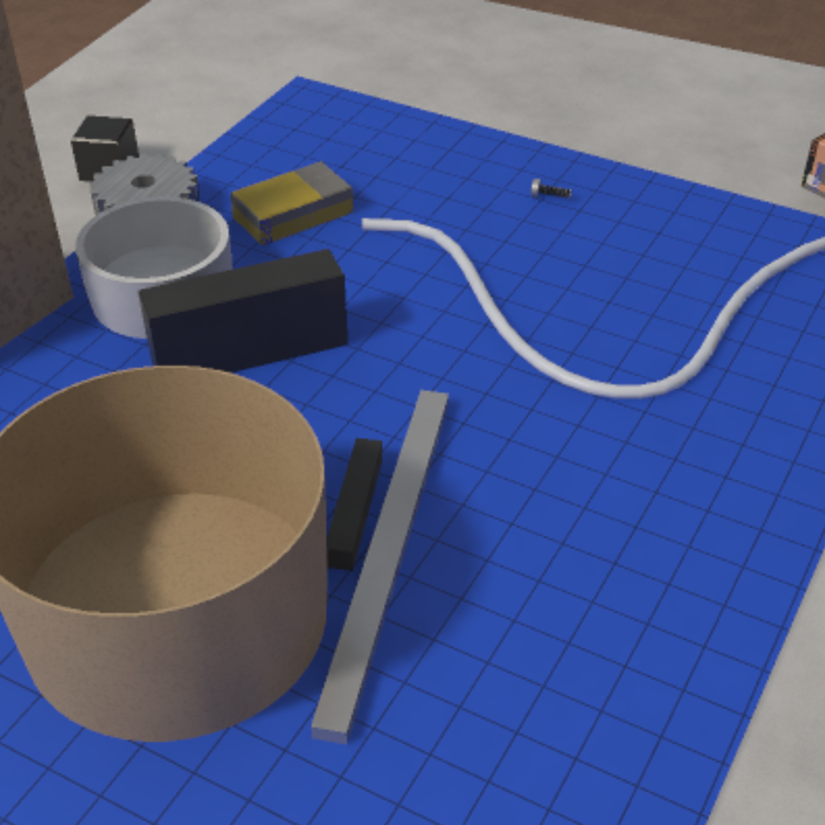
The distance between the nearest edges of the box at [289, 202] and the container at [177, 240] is 25 mm.
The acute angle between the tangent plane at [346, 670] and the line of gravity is 90°.
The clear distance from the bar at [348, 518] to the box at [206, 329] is 70 mm.
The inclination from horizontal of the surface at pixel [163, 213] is 89°.
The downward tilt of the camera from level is 42°.
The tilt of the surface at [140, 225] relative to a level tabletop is 89°.
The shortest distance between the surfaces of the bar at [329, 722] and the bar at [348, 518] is 5 mm.
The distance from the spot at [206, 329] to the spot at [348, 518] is 116 mm.
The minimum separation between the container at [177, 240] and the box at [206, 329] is 12 mm.
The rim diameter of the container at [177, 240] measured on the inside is 62 mm.
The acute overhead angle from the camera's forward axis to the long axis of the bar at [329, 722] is 13°.
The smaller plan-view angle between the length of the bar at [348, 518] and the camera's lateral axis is 80°.
